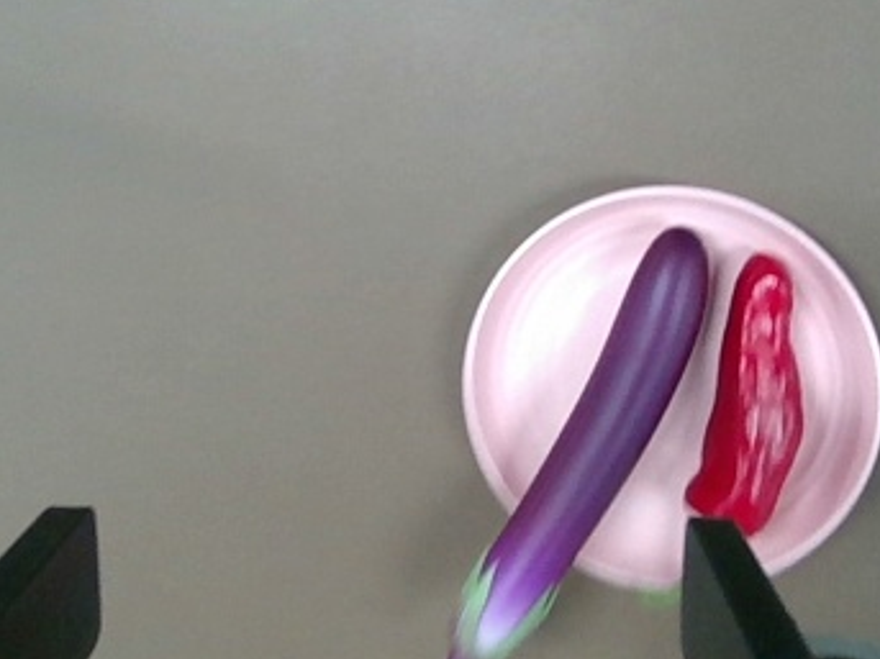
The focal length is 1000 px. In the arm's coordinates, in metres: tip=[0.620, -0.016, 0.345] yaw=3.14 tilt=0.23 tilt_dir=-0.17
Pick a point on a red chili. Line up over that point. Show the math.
Red chili: at (758, 424)
Spot straight below the gripper: (586, 286)
Gap right in the picture ≈ 0.080 m
Gap up in the picture ≈ -0.058 m
Picture right, in the arm's axes = (cos(yaw), sin(yaw)) = (cos(3.14), sin(3.14)) = (-1.000, 0.002)
Picture up, in the arm's axes = (-sin(yaw), cos(yaw)) = (-0.002, -1.000)
Move = gap right * picture right + gap up * picture up = 0.080 * (-1.000, 0.002) + (-0.058) * (-0.002, -1.000) = (-0.080, 0.058) m
Target = tip + move = (0.620, -0.016) + (-0.080, 0.058) = (0.540, 0.042) m
Distance to move = sqrt((-0.080)^2 + 0.058^2) = 0.099 m
Lined up already (within 0.02 m)? 0.099 >= 0.02, so no
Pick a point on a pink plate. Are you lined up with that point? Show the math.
Pink plate: at (552, 301)
Spot straight below the gripper: (586, 286)
Gap right in the picture ≈ -0.017 m
Gap up in the picture ≈ -0.008 m
Picture right, in the arm's axes = (cos(yaw), sin(yaw)) = (cos(3.14), sin(3.14)) = (-1.000, 0.002)
Picture up, in the arm's axes = (-sin(yaw), cos(yaw)) = (-0.002, -1.000)
Move = gap right * picture right + gap up * picture up = -0.017 * (-1.000, 0.002) + (-0.008) * (-0.002, -1.000) = (0.017, 0.008) m
Target = tip + move = (0.620, -0.016) + (0.017, 0.008) = (0.637, -0.008) m
Distance to move = sqrt(0.017^2 + 0.008^2) = 0.019 m
Lined up (within 0.02 m)? 0.019 < 0.02, so yes
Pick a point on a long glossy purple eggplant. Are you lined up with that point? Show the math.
Long glossy purple eggplant: at (632, 385)
Spot straight below the gripper: (586, 286)
Gap right in the picture ≈ 0.025 m
Gap up in the picture ≈ -0.038 m
Picture right, in the arm's axes = (cos(yaw), sin(yaw)) = (cos(3.14), sin(3.14)) = (-1.000, 0.002)
Picture up, in the arm's axes = (-sin(yaw), cos(yaw)) = (-0.002, -1.000)
Move = gap right * picture right + gap up * picture up = 0.025 * (-1.000, 0.002) + (-0.038) * (-0.002, -1.000) = (-0.025, 0.038) m
Target = tip + move = (0.620, -0.016) + (-0.025, 0.038) = (0.595, 0.022) m
Distance to move = sqrt((-0.025)^2 + 0.038^2) = 0.045 m
Lined up (within 0.02 m)? 0.045 >= 0.02, so no
